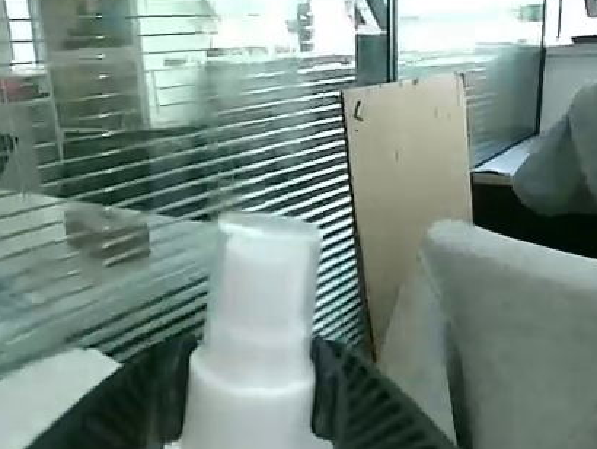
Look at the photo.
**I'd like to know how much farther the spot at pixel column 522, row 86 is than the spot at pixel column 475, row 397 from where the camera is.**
About 131.3 cm.

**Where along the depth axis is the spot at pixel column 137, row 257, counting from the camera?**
It's about 84.1 cm away.

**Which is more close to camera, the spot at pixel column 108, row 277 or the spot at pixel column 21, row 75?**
The spot at pixel column 21, row 75 is the nearer one.

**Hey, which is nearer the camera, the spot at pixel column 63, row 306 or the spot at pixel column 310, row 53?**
The spot at pixel column 63, row 306, by the look of it.

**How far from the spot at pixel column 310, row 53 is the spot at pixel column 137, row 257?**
Roughly 44.9 cm.

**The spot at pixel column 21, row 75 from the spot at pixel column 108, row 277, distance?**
About 26.2 cm, straight-line.

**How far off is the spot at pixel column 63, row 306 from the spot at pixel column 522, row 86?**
The distance is about 146.4 cm.

